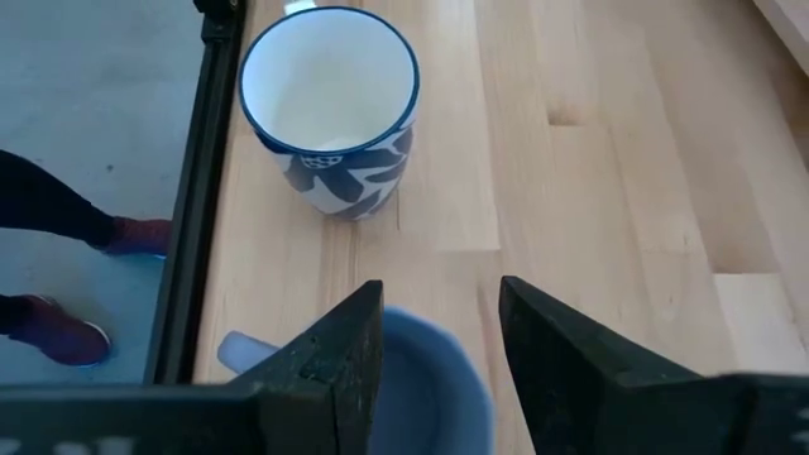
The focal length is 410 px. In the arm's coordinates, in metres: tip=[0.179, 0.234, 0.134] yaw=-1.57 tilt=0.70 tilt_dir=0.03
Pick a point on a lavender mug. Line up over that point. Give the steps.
Lavender mug: pixel (424, 381)
Going straight down, the gripper lands at: (434, 322)
Gap right in the image ≈ -0.002 m
Gap up in the image ≈ -0.024 m
Image right, in the arm's axes = (cos(yaw), sin(yaw)) = (cos(-1.57), sin(-1.57)) = (0.001, -1.000)
Image up, in the arm's axes = (-sin(yaw), cos(yaw)) = (1.000, 0.001)
Move = gap right · image right + gap up · image up = -0.002 · (0.001, -1.000) + (-0.024) · (1.000, 0.001) = (-0.024, 0.002) m
Goal = tip + move = (0.179, 0.234) + (-0.024, 0.002) = (0.155, 0.236) m
Length of the move = √((-0.024)² + 0.002²) = 0.024 m
Lined up already (within 0.02 m)? 0.024 ≥ 0.02, so no
